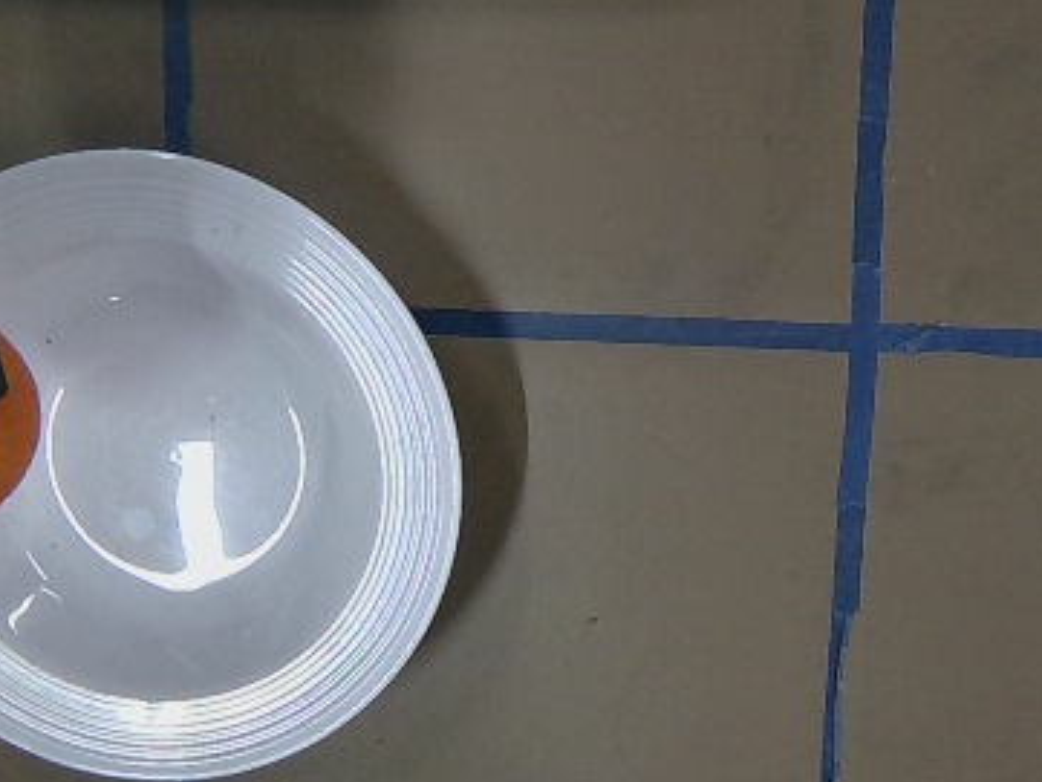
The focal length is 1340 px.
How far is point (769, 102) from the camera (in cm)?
46.5
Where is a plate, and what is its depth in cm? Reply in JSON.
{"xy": [212, 567], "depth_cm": 49.3}
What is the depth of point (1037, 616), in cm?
49.2
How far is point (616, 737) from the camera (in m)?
0.51
